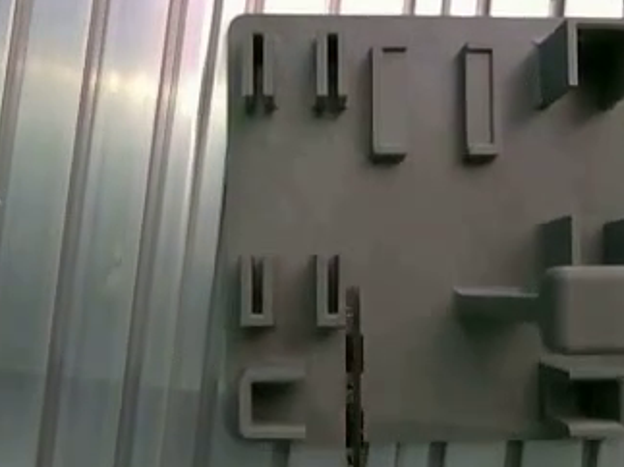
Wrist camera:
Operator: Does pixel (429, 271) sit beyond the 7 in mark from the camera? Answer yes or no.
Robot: yes
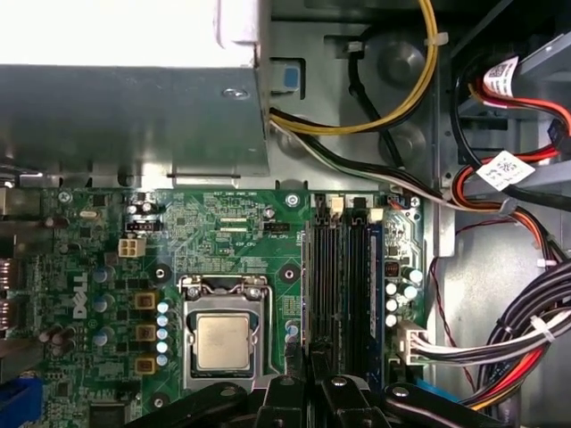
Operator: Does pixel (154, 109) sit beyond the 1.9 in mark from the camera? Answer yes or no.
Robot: yes
